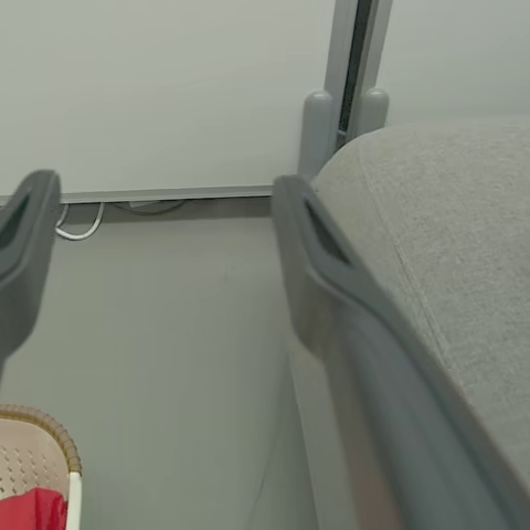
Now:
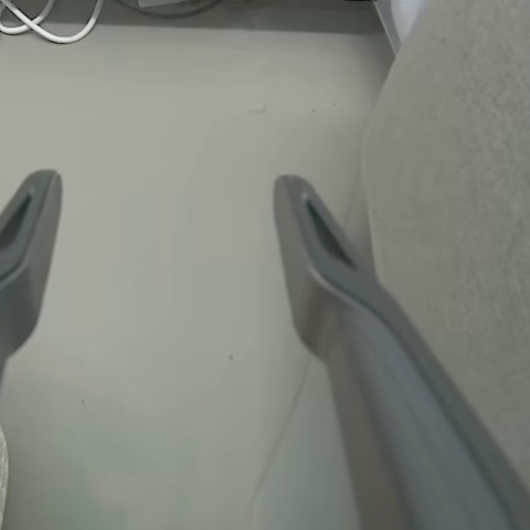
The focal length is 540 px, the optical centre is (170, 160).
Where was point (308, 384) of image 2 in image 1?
[270, 470]
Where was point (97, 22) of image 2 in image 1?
[101, 222]
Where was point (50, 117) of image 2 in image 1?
[73, 296]
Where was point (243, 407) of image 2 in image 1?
[226, 491]
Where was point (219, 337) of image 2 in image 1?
[206, 444]
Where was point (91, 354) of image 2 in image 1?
[118, 465]
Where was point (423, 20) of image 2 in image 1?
hidden
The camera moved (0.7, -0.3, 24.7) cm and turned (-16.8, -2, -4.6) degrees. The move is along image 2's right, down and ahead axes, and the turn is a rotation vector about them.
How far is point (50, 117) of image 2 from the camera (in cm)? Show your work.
In image 1: (73, 296)
Lens distortion: small
With the camera's turn undone = (73, 296) rotated by (16.8, 2, 4.6) degrees = (91, 128)
Disparity in x = 91 - 50 = 41 px
Pixels from centre = 91 - 170 = -79 px
Depth = (focal length * move right - pixels from centre * move ahead) / disparity = (540 * 0.7 - (-79) * 24.7) / 41 = (378 - (-1951.3)) / 41 = 2329.3 / 41 = 56.8 cm
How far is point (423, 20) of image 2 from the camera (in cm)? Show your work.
In image 1: hidden, so can't triangulate
Estimated depth ~ 30.3 cm
